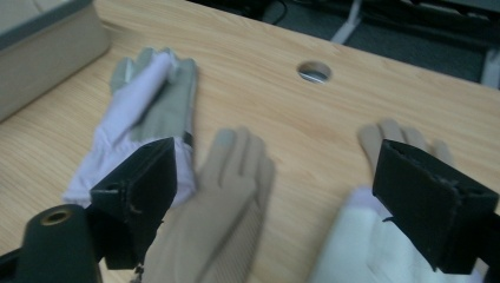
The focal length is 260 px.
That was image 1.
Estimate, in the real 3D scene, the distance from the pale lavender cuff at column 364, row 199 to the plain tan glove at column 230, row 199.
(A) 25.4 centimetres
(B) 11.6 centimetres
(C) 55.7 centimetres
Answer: B
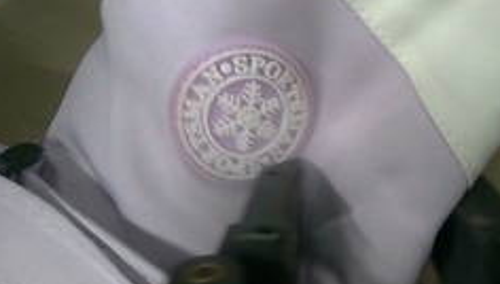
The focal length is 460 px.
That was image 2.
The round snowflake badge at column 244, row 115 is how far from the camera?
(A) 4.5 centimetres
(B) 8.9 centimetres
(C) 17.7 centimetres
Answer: B
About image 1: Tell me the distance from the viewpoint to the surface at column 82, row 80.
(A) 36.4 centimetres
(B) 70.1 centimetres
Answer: A
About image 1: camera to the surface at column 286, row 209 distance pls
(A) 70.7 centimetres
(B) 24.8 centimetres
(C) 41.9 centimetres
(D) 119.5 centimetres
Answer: B
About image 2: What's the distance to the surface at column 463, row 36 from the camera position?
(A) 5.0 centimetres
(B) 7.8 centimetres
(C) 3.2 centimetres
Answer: B
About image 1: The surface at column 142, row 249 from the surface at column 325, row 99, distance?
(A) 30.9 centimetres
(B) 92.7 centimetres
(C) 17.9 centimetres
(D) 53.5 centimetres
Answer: A
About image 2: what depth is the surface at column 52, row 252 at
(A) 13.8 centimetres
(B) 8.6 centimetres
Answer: B
